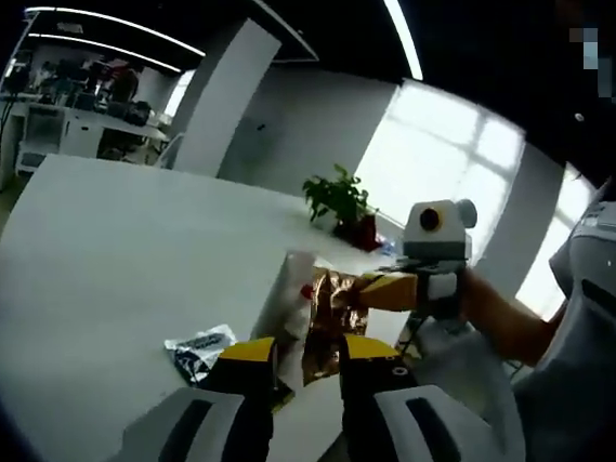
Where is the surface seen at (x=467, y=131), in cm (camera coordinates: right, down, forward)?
(181.7, -114.0, 197.4)

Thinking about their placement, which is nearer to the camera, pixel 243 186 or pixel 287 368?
pixel 287 368

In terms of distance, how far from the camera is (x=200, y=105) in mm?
2269

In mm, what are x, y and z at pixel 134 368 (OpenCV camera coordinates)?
(-211, 167, 180)

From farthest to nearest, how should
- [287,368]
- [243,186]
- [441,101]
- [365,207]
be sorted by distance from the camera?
[441,101]
[243,186]
[365,207]
[287,368]

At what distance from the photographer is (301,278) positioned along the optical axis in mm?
287

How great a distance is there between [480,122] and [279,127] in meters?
2.77

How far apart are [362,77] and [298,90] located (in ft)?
3.33

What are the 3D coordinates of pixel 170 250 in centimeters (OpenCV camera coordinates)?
(-30.5, 4.3, 44.3)

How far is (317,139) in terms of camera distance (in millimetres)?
2913

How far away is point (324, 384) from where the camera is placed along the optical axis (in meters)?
0.30

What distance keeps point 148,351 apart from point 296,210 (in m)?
1.22

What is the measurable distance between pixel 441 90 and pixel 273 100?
2.53 m

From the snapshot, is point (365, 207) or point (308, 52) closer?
point (365, 207)

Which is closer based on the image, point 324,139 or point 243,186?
point 243,186

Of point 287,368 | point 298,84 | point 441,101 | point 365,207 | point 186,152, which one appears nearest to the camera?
point 287,368

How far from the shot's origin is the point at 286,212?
124.1cm

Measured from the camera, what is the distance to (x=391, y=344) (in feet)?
1.59

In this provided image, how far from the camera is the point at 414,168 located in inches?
92.25

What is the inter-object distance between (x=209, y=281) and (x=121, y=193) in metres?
0.45

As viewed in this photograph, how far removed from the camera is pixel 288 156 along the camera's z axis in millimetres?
3131

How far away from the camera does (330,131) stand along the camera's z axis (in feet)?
9.28

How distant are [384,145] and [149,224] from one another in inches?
103.36
